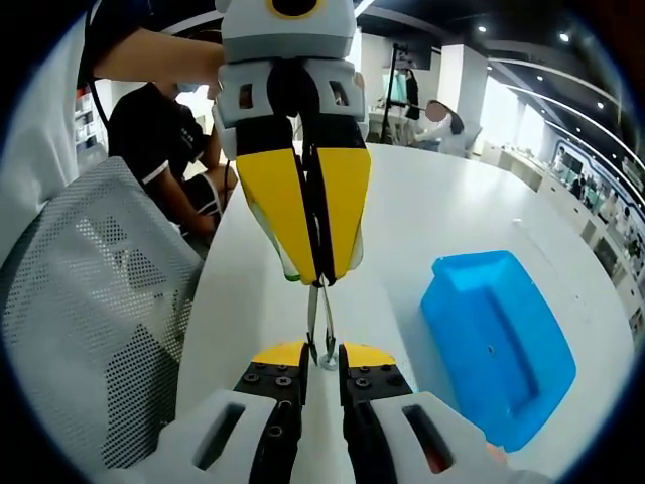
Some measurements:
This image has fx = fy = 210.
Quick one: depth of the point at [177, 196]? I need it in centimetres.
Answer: 54.1
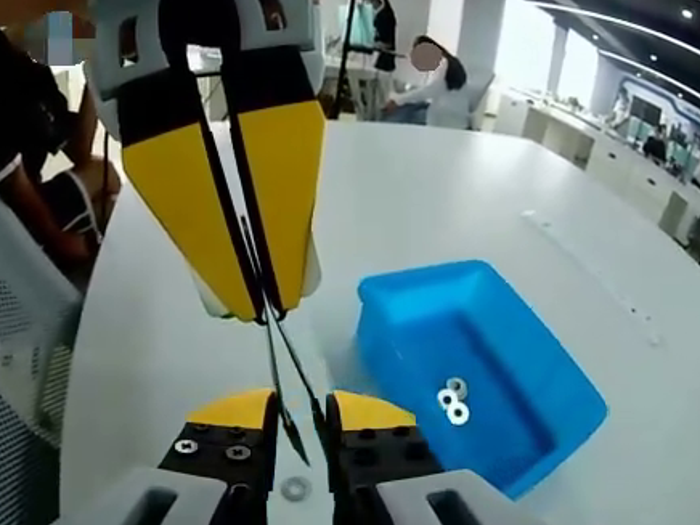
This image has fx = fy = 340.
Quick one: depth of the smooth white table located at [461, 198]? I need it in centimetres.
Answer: 49.2
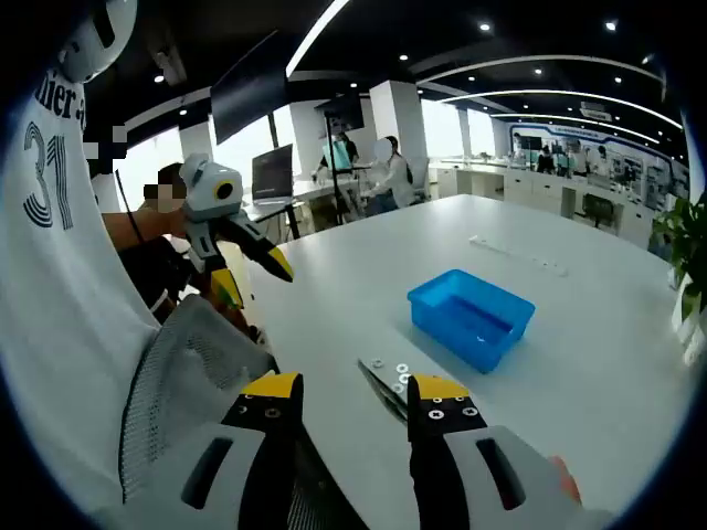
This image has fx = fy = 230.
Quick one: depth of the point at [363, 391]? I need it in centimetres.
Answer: 26.1
